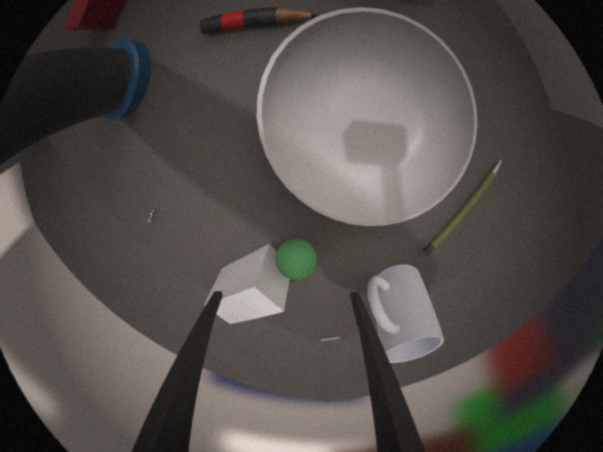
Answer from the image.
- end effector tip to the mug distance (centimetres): 12.1
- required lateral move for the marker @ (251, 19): left
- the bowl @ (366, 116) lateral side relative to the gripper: right
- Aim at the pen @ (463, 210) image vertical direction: up
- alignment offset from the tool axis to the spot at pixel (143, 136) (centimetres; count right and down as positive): -15.4, -11.1
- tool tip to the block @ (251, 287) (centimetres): 5.1
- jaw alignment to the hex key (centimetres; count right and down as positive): 6.4, 22.4
